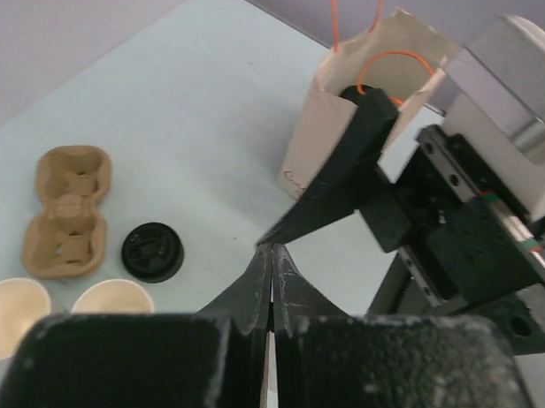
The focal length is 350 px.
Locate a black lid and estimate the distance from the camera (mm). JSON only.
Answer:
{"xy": [152, 251], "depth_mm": 513}

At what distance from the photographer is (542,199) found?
0.133 meters

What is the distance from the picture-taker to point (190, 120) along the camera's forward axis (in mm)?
673

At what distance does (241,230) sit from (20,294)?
313 mm

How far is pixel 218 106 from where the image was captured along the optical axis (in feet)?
2.288

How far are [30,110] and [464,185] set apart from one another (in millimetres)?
727

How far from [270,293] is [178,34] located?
2.685ft

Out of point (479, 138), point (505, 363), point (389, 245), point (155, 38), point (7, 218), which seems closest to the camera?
point (505, 363)

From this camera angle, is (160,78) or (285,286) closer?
(285,286)

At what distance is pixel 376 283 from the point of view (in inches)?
23.06

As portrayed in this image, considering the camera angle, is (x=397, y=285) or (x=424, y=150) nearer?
(x=424, y=150)

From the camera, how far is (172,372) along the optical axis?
0.101 feet

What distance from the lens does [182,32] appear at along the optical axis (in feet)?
2.543

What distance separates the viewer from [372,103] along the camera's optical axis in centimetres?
17.2

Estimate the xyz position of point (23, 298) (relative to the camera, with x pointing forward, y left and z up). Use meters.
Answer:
(0.440, 0.317, -0.121)

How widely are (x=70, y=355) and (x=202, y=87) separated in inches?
29.04

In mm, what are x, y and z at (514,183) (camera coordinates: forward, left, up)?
(140, -100, 9)

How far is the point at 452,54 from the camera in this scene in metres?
0.478
